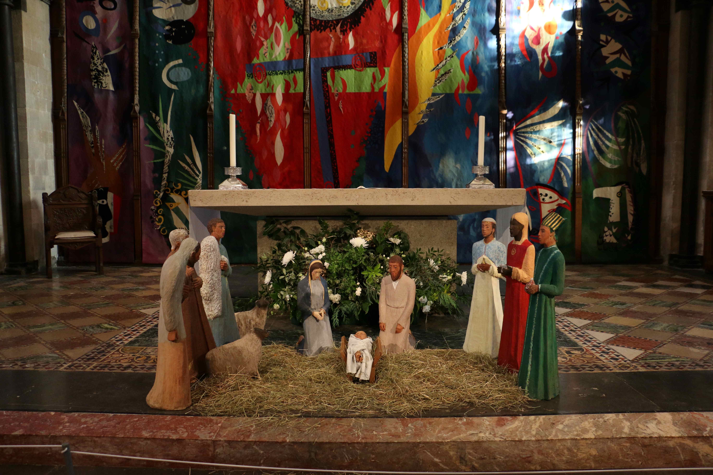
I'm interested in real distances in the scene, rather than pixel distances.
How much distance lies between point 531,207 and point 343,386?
629 centimetres

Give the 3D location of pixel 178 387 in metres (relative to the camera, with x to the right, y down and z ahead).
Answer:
(-0.95, 0.80, 2.37)

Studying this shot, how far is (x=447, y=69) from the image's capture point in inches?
304

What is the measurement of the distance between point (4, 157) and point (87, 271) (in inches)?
84.2

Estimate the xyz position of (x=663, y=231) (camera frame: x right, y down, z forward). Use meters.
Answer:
(5.44, -0.11, 7.83)

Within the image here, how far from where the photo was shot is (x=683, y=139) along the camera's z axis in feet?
24.7

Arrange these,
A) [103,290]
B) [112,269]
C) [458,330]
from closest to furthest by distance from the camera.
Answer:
1. [458,330]
2. [103,290]
3. [112,269]

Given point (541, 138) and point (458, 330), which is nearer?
point (458, 330)

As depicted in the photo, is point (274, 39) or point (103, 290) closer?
point (103, 290)

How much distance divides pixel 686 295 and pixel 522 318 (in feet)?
13.5

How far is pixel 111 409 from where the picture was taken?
2.38 meters

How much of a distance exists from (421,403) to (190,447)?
1.18 metres

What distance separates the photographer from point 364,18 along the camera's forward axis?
7746 mm

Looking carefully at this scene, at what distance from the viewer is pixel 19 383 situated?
2.77 metres

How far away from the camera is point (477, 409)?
7.74ft

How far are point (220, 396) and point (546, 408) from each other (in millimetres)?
1783

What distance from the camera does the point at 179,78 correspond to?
7742mm

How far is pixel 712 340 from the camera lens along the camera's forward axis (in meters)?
3.71

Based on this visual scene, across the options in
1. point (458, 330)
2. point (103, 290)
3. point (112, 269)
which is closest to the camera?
point (458, 330)

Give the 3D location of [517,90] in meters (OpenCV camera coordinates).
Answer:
(2.81, -2.58, 7.72)

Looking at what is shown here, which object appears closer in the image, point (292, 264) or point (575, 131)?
point (292, 264)

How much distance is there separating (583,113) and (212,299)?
7325 mm

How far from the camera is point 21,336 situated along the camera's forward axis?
3.82m
